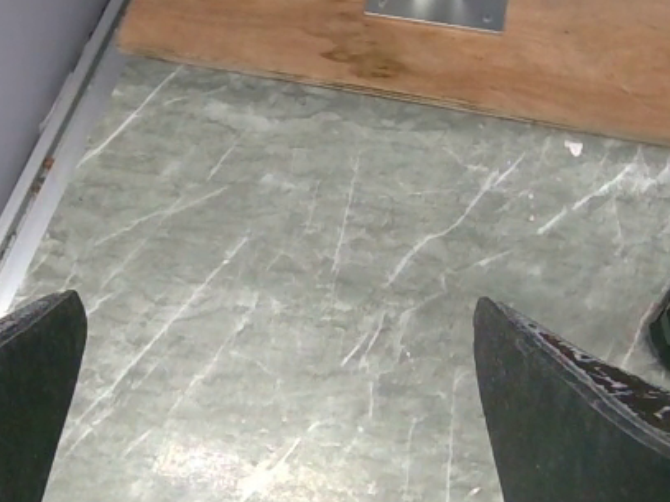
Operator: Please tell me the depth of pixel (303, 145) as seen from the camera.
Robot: about 48.2 cm
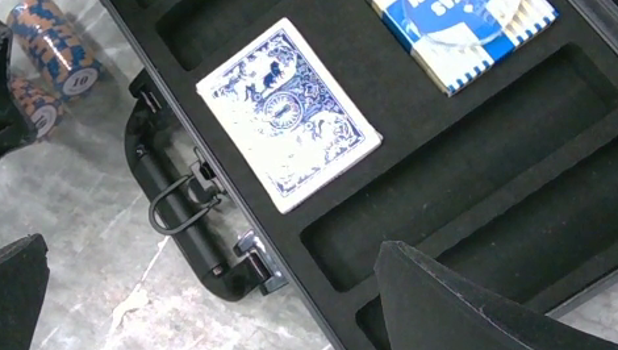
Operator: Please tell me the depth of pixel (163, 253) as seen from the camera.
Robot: about 38.2 cm
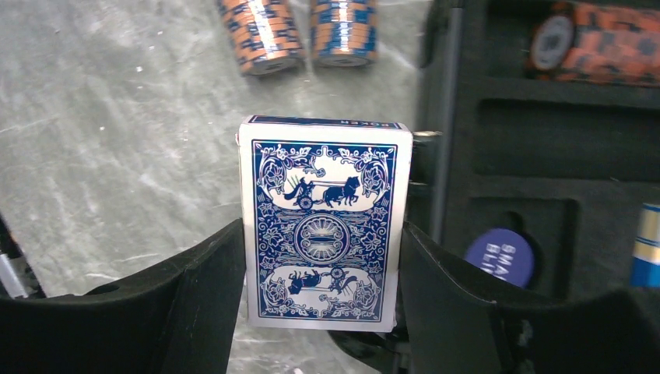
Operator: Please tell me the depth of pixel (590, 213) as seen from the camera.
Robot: about 19.0 cm
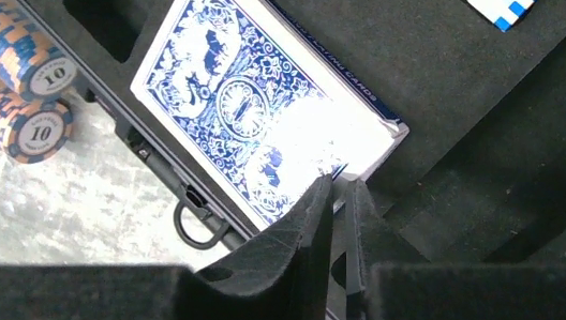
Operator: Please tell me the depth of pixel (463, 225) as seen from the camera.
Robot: about 16.7 cm
